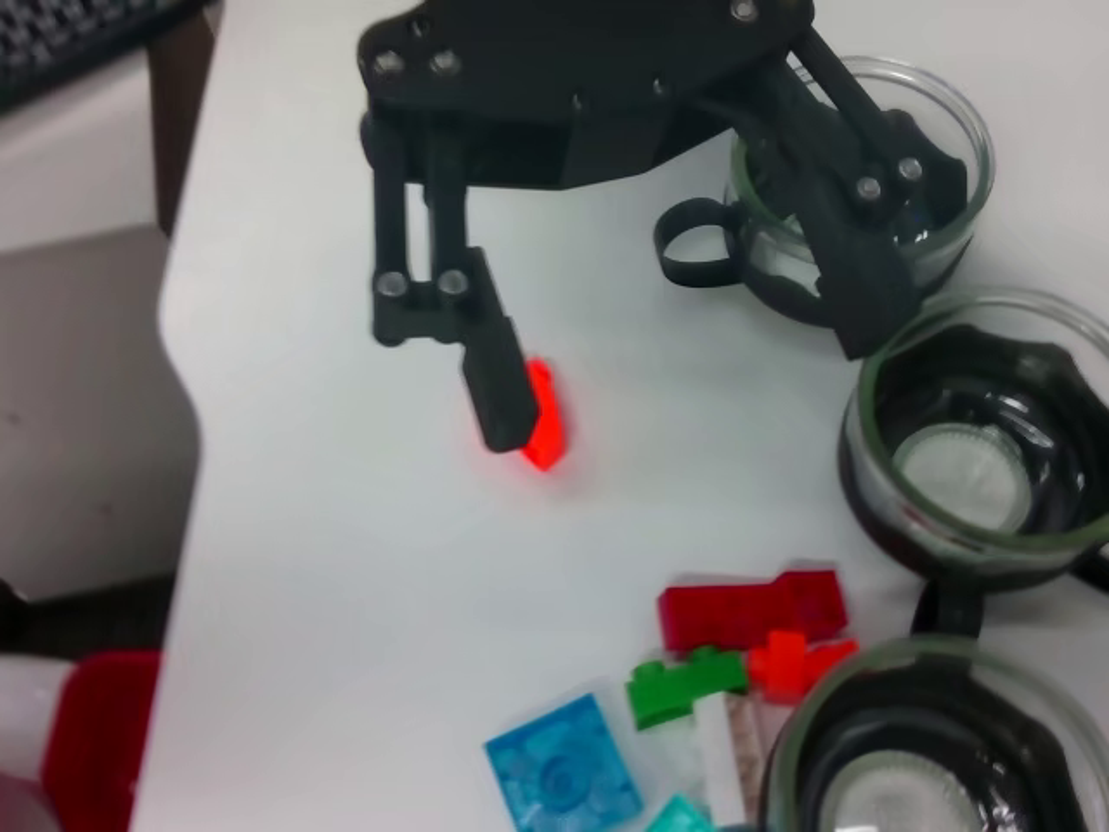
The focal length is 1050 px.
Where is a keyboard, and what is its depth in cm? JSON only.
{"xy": [52, 39], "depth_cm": 67.8}
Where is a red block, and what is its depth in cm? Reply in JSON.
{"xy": [803, 602], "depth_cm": 28.1}
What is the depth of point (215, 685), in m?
0.29
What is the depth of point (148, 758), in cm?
28.3
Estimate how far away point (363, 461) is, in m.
0.32
